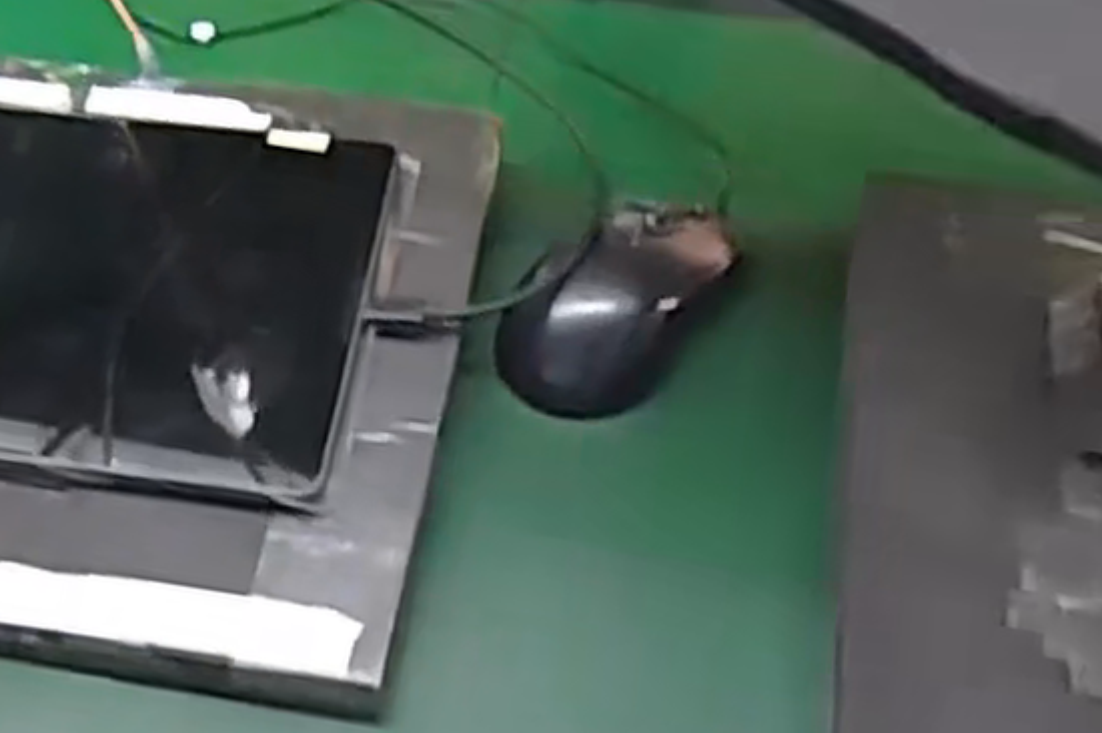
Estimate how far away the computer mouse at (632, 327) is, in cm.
57.6
